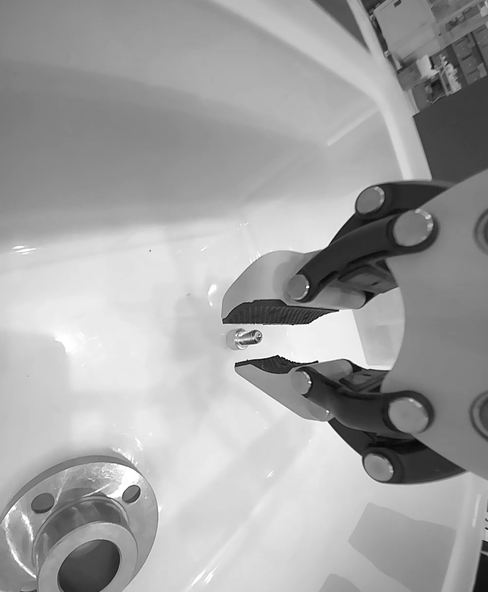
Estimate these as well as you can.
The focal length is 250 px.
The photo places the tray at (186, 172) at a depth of 100 millimetres.
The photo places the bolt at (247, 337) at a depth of 139 millimetres.
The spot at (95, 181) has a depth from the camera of 82 millimetres.
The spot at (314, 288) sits 83 millimetres from the camera.
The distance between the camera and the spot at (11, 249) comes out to 86 millimetres.
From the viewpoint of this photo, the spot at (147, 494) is 94 millimetres away.
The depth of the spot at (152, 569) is 93 millimetres.
